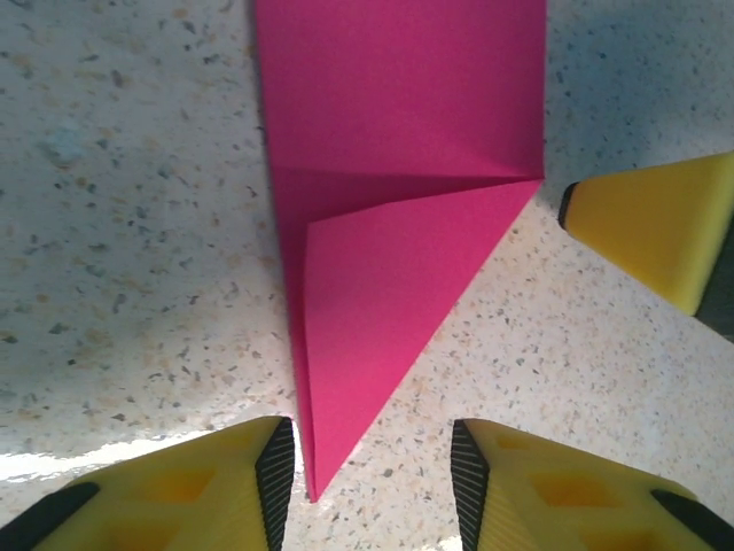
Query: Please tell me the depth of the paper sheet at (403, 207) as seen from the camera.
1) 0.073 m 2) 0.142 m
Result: 2
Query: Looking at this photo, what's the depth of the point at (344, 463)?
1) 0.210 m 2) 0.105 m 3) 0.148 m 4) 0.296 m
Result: 3
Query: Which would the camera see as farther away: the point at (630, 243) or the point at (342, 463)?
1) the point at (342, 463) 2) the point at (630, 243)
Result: 1
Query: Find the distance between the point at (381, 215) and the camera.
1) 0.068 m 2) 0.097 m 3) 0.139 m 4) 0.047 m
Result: 3
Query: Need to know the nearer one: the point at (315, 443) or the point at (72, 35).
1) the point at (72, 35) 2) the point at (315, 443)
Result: 1
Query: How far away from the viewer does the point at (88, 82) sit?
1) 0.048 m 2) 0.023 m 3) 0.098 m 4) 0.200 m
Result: 3
